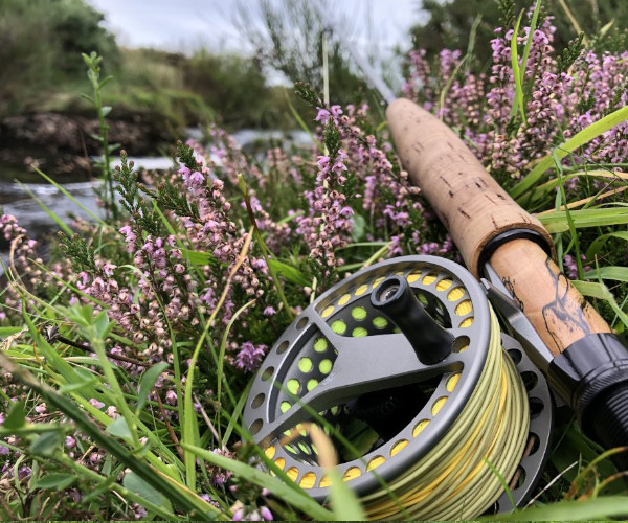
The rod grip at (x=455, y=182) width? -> Around 2.5 centimeters across.
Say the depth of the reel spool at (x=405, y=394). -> It's roughly 30.7 centimeters from the lens.
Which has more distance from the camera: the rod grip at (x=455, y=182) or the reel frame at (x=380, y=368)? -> It would be the rod grip.
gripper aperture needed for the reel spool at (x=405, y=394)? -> The reel spool at (x=405, y=394): about 9.5 centimeters.
